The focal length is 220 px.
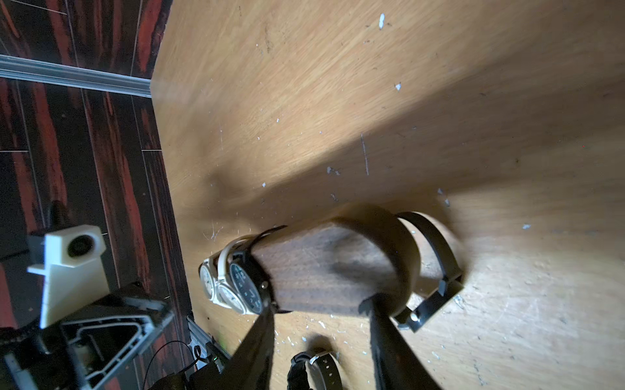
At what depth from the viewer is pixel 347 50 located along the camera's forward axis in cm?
17.4

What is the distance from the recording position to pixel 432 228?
0.446 feet

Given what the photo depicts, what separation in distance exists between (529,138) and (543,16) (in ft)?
0.167

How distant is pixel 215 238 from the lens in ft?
1.455

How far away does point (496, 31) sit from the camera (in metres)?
0.111

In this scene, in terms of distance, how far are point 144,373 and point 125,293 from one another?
67.0cm

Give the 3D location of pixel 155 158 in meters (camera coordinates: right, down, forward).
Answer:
(-0.539, -0.108, 0.729)

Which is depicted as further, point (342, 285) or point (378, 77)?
point (378, 77)

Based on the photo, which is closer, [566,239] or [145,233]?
[566,239]

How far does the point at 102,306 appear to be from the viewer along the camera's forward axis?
20.3 centimetres

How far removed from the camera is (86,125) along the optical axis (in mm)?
626

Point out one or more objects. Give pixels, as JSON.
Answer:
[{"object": "dark-strapped watch", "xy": [436, 256]}]

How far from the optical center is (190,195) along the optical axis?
1.740 feet

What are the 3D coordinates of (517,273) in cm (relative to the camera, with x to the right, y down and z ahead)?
(10.9, 4.1, 11.9)

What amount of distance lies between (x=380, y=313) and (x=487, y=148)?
0.102 m

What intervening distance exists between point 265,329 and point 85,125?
86.7cm

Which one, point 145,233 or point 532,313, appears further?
point 145,233

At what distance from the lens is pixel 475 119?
12.2 cm
